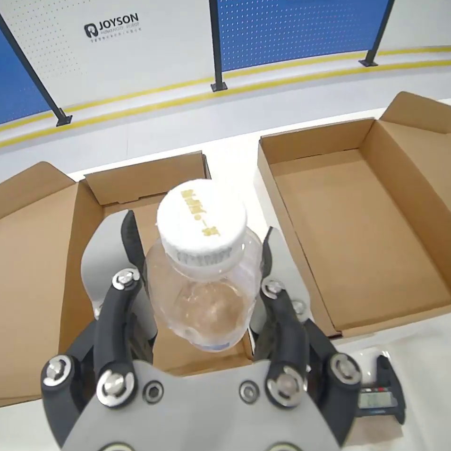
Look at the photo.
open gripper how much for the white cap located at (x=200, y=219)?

34 mm wide.

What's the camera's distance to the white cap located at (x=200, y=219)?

The camera is 87 mm from the white cap located at (x=200, y=219).

